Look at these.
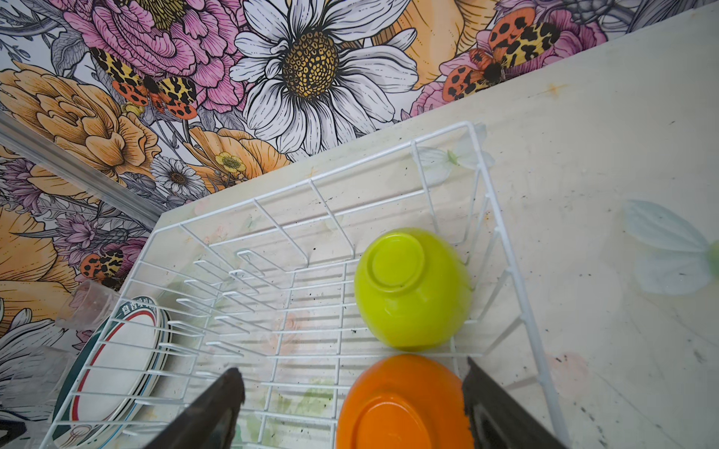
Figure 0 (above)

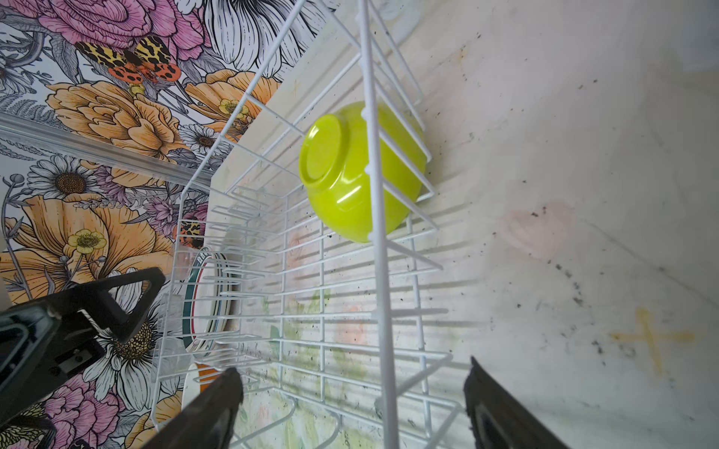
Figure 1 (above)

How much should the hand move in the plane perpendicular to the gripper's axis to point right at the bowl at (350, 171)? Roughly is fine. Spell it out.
Right zero centimetres; up five centimetres

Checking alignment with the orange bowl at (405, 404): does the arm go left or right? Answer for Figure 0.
Right

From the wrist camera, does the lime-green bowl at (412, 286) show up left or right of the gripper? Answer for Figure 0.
Right

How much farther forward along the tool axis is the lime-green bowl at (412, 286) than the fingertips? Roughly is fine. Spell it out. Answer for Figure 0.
Ten centimetres

